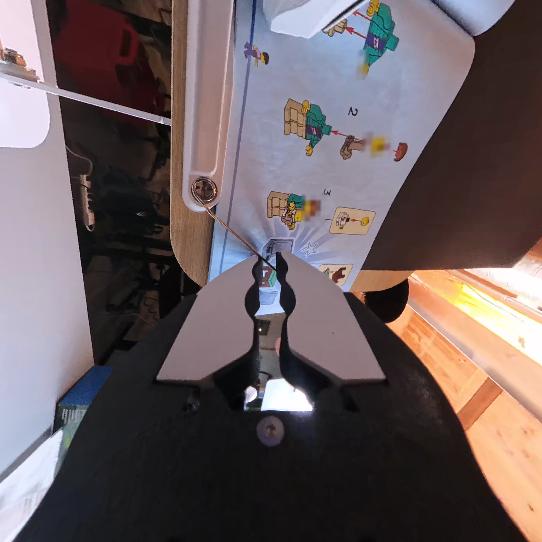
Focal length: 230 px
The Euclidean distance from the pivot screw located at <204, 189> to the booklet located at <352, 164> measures 7.8 cm.
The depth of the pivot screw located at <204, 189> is 9.9 cm.
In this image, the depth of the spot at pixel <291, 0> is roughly 6.2 cm.
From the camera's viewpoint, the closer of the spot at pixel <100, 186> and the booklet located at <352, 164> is the booklet located at <352, 164>.
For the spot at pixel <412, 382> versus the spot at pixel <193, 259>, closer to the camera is the spot at pixel <412, 382>.
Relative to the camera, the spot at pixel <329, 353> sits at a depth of 7.1 cm.
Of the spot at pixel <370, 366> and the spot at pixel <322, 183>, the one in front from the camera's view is the spot at pixel <370, 366>.
